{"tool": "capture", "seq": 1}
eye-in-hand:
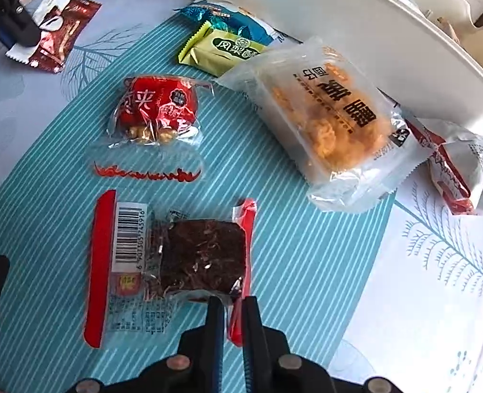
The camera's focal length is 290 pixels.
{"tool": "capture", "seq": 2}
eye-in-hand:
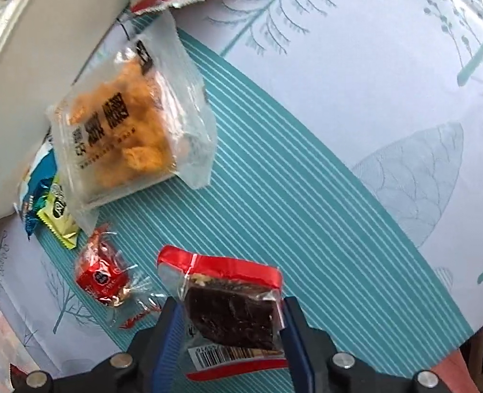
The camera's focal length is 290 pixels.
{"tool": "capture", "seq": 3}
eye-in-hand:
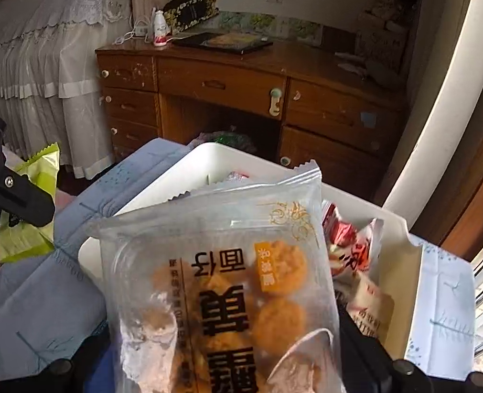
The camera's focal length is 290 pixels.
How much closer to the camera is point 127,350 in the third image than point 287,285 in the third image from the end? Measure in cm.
6.5 cm.
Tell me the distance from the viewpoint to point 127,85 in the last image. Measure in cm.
Approximately 106.3 cm.
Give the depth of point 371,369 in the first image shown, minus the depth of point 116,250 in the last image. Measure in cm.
3.6 cm.
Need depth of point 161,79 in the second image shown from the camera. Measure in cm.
Approximately 13.1 cm.
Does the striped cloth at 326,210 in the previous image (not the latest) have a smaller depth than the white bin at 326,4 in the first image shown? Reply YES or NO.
YES.
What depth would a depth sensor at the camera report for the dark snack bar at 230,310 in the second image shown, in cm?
Approximately 11.2 cm.
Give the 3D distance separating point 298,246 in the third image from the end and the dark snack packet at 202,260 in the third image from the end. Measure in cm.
Approximately 6.4 cm.
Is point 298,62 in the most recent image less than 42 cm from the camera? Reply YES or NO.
NO.
